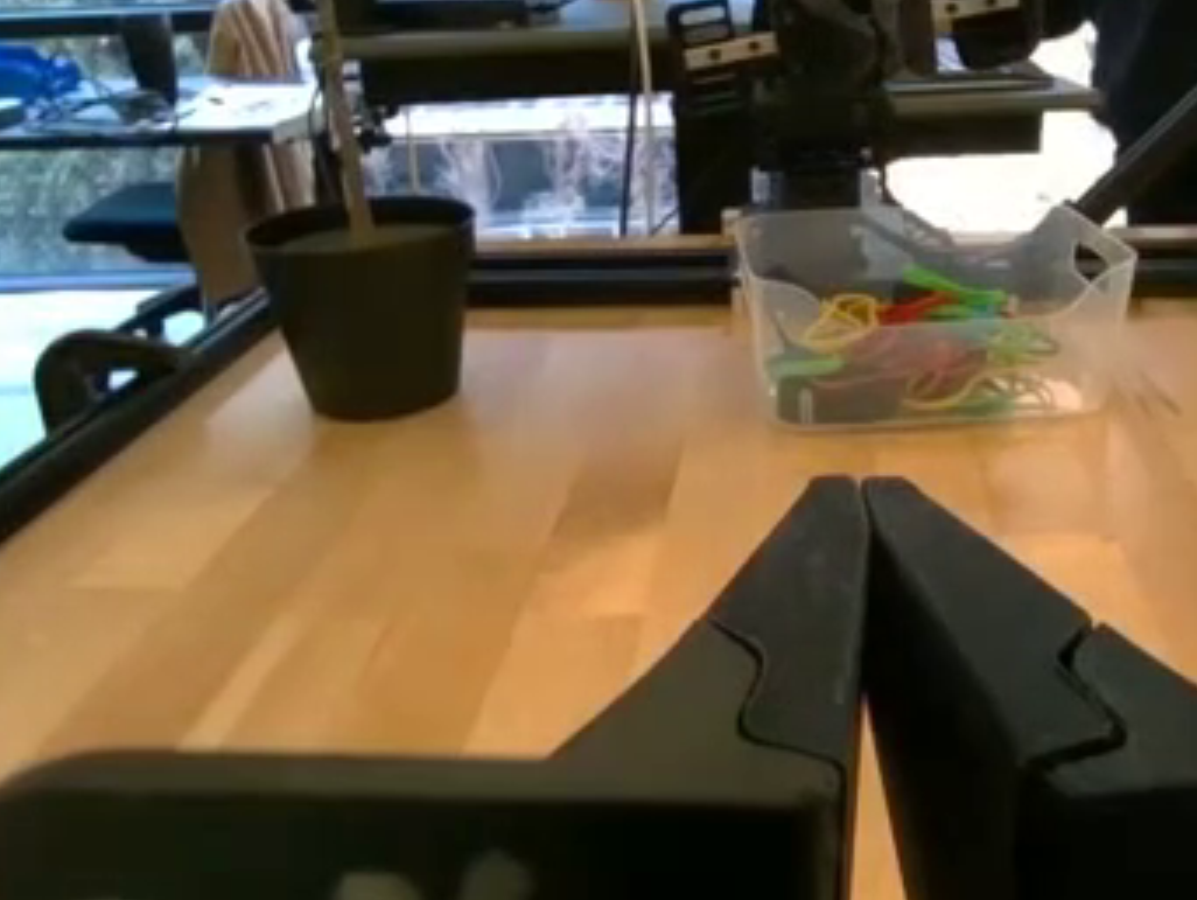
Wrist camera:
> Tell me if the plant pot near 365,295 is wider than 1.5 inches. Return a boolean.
True
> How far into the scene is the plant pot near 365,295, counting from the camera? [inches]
22.5 inches.
